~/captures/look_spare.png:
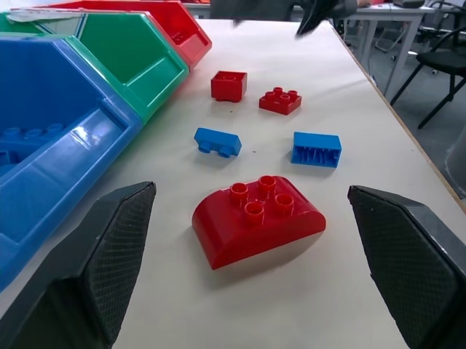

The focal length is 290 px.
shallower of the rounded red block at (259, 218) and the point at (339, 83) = the rounded red block at (259, 218)
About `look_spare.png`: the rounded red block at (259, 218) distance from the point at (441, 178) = 14.4 cm
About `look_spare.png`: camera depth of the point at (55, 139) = 14.3 cm
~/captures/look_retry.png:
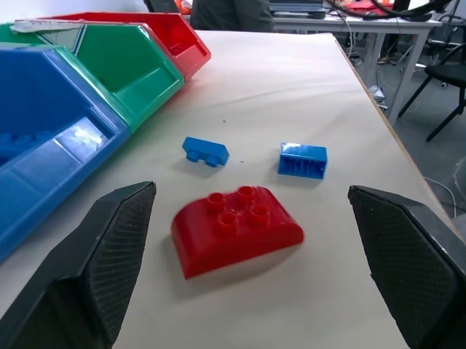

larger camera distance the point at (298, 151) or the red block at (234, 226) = the point at (298, 151)
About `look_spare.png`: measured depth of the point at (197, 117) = 27.1 cm
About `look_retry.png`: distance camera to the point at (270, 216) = 14.2 cm
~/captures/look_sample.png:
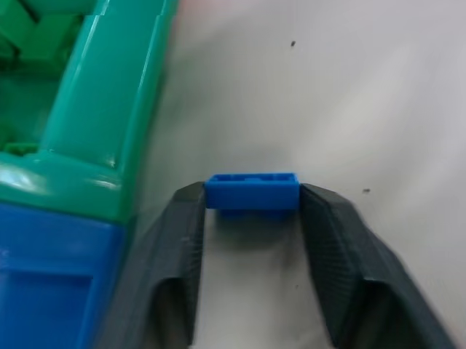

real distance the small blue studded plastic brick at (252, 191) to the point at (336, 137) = 3.9 cm
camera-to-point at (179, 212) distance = 7.8 cm
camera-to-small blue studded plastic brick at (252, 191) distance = 10.0 cm
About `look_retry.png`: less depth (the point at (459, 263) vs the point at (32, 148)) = the point at (459, 263)
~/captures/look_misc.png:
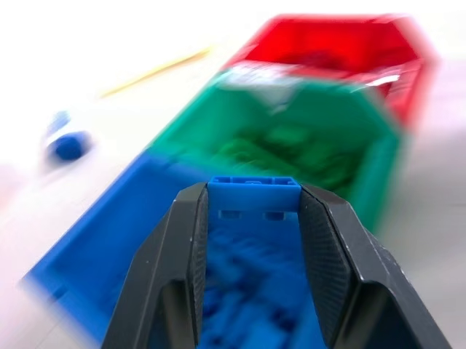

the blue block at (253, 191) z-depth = 9.5 cm
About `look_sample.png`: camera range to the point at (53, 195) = 7.9 cm
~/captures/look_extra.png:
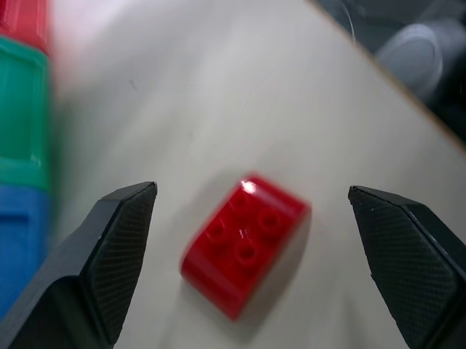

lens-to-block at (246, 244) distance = 12.1 cm
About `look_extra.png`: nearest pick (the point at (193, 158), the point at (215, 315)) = the point at (215, 315)
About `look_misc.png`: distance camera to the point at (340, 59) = 32.7 cm
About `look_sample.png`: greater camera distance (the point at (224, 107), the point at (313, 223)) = the point at (224, 107)
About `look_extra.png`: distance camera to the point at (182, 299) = 13.3 cm
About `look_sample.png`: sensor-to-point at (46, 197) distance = 7.8 cm
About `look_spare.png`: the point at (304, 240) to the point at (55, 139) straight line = 13.7 cm
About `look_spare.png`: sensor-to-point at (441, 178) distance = 19.2 cm
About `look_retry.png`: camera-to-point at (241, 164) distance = 21.7 cm
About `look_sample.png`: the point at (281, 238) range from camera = 9.8 cm
